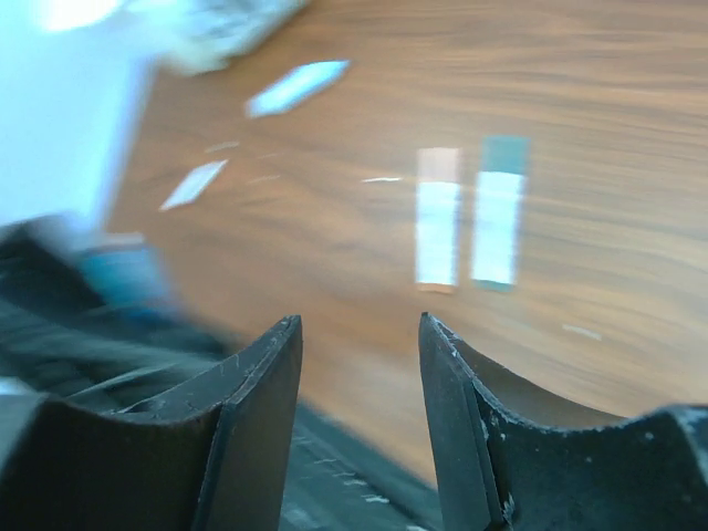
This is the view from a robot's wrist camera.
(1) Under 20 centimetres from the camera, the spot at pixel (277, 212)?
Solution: no
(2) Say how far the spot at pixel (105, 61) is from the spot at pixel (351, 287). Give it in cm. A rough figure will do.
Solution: ~53 centimetres
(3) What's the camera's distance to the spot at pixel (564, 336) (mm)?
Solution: ~314 millimetres
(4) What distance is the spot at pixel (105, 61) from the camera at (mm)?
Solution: ~628 millimetres
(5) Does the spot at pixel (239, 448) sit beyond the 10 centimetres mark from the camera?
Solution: no
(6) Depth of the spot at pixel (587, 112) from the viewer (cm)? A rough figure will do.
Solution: ~32 centimetres
